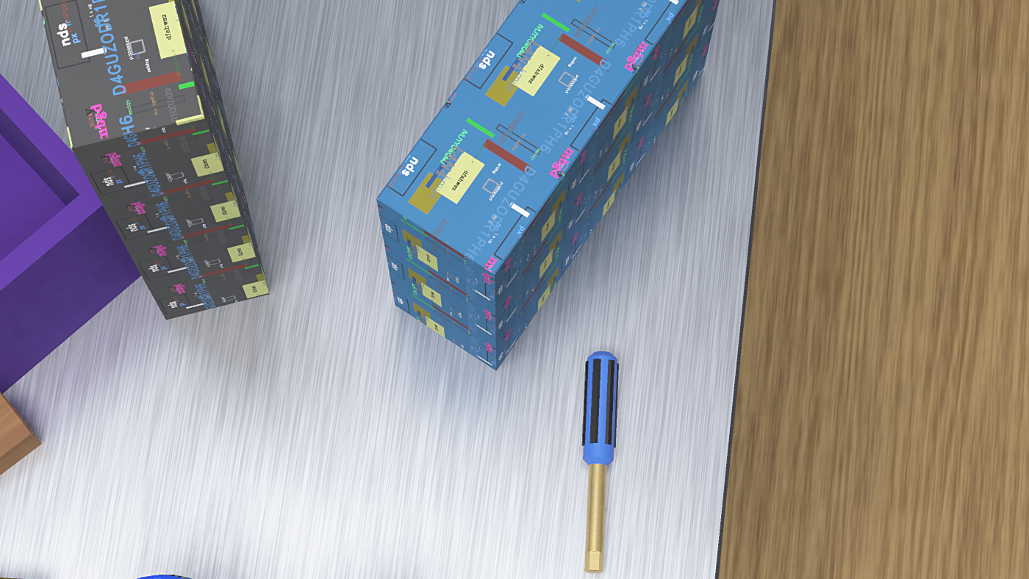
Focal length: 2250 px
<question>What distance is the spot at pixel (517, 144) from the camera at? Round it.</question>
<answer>Roughly 102 centimetres from the viewpoint.</answer>
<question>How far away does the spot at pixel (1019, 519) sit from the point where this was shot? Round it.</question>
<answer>Its depth is about 204 centimetres.</answer>
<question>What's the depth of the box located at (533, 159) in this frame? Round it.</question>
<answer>102 centimetres from the camera.</answer>
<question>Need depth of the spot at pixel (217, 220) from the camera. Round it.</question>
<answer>Looks like 106 centimetres.</answer>
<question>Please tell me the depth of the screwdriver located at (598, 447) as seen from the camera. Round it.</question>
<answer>I'd say 115 centimetres.</answer>
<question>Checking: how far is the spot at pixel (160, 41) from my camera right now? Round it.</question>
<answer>Roughly 94 centimetres.</answer>
